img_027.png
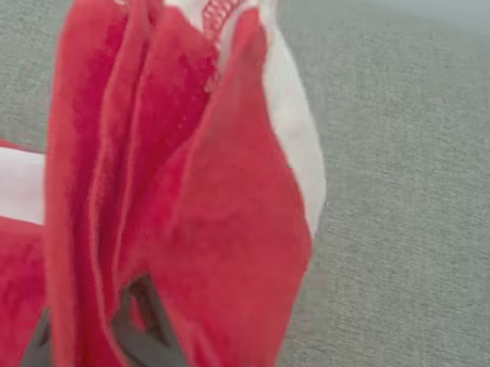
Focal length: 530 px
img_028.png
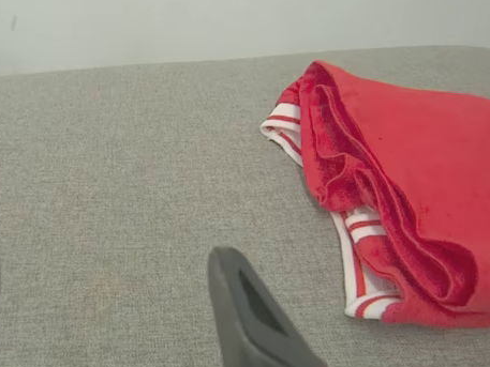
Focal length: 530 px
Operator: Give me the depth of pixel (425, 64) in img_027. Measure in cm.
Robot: 30.3
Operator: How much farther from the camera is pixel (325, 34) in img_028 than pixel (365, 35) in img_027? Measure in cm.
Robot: 34.0
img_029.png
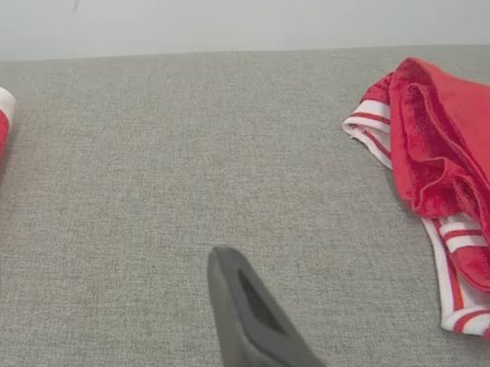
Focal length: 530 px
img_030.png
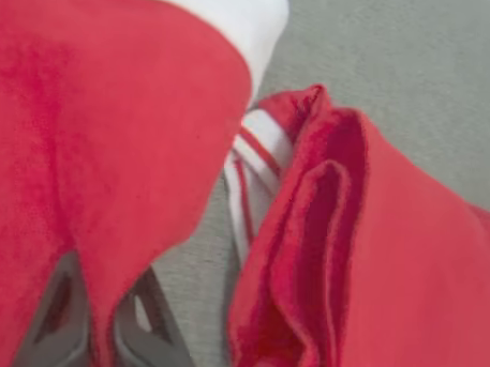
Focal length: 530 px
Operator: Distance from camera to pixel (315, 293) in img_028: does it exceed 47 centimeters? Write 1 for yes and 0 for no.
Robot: 0
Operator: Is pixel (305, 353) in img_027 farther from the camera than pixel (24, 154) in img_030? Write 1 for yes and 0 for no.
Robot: 1
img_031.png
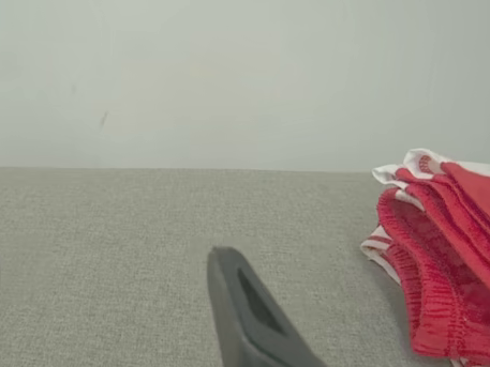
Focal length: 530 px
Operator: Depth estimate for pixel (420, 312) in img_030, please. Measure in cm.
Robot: 19.4
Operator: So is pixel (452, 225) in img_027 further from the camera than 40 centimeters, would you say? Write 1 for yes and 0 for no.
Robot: 0
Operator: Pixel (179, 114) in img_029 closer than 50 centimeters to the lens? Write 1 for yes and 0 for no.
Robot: 1
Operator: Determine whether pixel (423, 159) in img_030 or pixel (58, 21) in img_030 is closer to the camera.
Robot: pixel (58, 21) in img_030
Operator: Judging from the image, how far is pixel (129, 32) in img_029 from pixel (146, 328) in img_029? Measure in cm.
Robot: 46.4
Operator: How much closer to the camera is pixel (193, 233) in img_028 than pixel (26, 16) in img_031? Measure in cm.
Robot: 30.9
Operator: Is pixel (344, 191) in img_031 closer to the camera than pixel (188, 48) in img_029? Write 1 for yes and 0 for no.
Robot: 1
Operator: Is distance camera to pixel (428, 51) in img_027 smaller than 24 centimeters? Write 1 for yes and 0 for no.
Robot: 0
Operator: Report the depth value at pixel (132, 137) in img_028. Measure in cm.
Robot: 32.8
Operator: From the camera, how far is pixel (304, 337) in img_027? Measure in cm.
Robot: 19.9
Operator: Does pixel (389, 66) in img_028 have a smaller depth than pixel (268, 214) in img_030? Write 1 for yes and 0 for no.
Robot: 0
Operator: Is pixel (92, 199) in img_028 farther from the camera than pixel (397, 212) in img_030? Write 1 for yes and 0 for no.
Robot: 1
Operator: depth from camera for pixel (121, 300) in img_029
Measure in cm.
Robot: 21.5
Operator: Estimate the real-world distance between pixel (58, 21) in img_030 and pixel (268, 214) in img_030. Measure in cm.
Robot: 9.1
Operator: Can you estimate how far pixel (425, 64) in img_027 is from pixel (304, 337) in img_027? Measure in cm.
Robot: 17.0
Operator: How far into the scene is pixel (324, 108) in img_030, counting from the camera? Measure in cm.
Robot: 20.1
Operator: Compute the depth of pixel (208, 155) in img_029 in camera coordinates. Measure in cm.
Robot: 30.6
